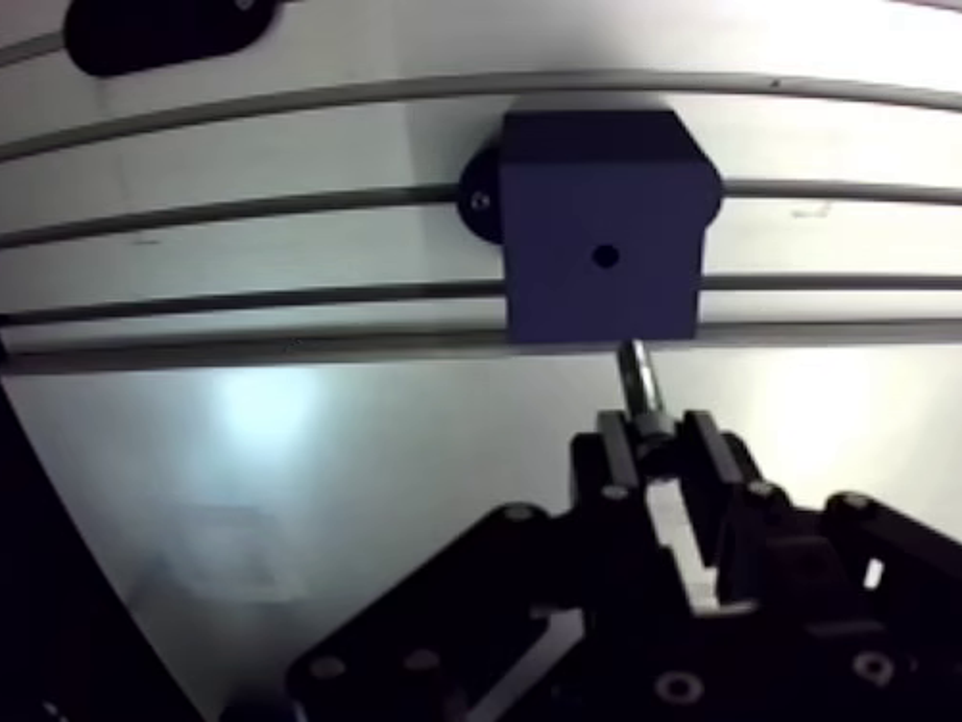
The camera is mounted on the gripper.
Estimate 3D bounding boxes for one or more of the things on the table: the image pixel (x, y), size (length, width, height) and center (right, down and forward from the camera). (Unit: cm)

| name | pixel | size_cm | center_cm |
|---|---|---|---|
| black plastic part | [605, 212] | [7.9, 7.7, 6.9] | [4.8, -6.0, 29.1] |

